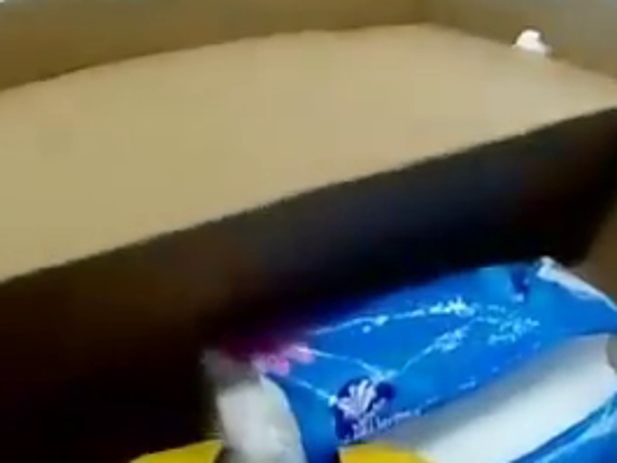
Depth of pixel [480, 440] from the viewer? Give it in centimeters. Answer: 11
How far apart, point to point, are pixel [480, 440] and pixel [604, 461]? Give it in centimeters. Answer: 4
distance from camera to pixel [161, 1]? Give it in centimeters. Answer: 20
Please tell me the depth of pixel [604, 461] as seen from the camera. Give it in centimeters. Answer: 11
